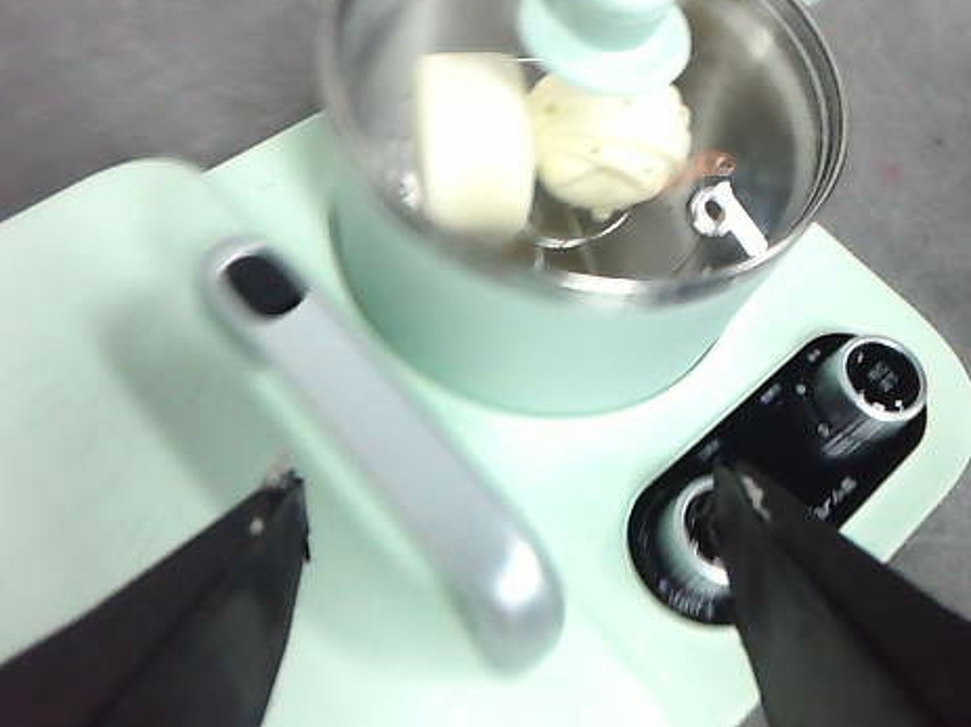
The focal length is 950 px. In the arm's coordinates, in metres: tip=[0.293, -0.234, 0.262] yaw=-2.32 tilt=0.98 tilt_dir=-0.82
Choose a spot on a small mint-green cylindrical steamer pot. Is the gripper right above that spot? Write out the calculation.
Small mint-green cylindrical steamer pot: at (581, 313)
Spot straight below the gripper: (464, 725)
Offset right in the picture ≈ 0.027 m
Offset up in the picture ≈ 0.093 m
Picture right, in the arm's axes = (cos(yaw), sin(yaw)) = (cos(-2.32), sin(-2.32)) = (-0.681, -0.732)
Picture up, in the arm's axes = (-sin(yaw), cos(yaw)) = (0.732, -0.681)
Move = offset right × picture right + offset up × picture up = 0.027 × (-0.681, -0.732) + 0.093 × (0.732, -0.681) = (0.050, -0.083) m
Target = tip + move = (0.293, -0.234) + (0.050, -0.083) = (0.343, -0.317) m
Distance to move = √(0.050² + (-0.083)²) = 0.097 m
Lined up (within 0.02 m)? 0.097 ≥ 0.02, so no
